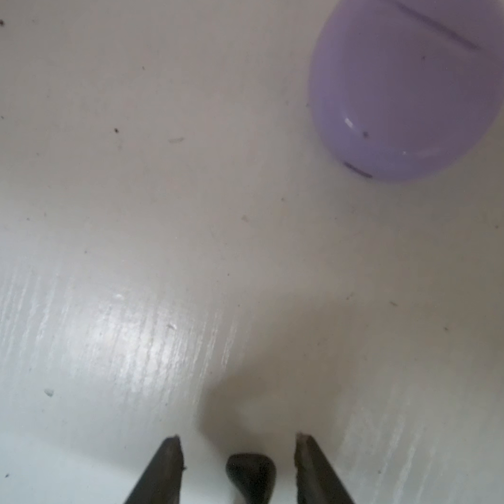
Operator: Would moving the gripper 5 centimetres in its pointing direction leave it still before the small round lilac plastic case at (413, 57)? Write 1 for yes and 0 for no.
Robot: 0
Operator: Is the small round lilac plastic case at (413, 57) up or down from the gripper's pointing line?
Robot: up
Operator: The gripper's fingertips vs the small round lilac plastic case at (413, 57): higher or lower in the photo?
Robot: lower
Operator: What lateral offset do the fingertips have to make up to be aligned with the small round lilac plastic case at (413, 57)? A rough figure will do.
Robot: right 4 centimetres
